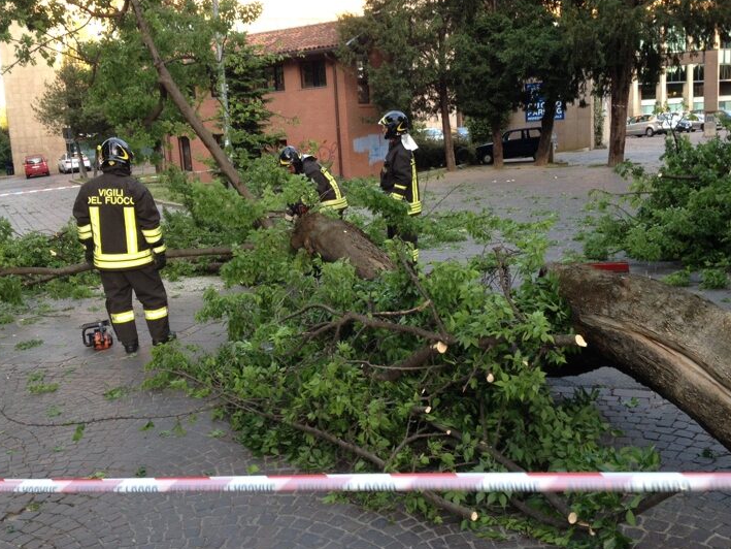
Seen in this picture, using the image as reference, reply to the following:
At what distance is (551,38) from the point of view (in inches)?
940

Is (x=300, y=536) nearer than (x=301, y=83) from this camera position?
Yes

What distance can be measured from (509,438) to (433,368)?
518mm

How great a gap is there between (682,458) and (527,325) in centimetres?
137

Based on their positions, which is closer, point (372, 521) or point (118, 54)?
point (372, 521)

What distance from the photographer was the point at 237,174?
766 centimetres

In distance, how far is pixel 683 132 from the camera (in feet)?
31.9

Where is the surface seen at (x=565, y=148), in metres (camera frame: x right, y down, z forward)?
(11.19, -7.07, 40.51)

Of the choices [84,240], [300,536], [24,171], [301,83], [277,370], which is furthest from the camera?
[24,171]

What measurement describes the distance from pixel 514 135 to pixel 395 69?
8452 mm

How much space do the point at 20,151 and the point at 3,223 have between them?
63.3m

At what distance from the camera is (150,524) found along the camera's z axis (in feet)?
11.6

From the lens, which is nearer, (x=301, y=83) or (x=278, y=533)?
(x=278, y=533)

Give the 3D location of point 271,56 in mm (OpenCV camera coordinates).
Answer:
(-1297, -3013, 9917)

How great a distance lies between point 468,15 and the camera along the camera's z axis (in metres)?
26.5

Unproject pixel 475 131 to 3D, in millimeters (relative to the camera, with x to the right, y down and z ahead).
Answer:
(5284, -6844, 34611)

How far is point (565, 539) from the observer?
10.2 ft

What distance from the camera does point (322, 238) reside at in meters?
5.13

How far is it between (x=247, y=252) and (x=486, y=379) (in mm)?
2330

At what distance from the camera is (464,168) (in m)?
30.3

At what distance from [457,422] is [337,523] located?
0.80 meters

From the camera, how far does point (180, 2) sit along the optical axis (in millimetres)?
8717

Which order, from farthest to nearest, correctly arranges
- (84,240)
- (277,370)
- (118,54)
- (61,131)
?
(61,131)
(118,54)
(84,240)
(277,370)
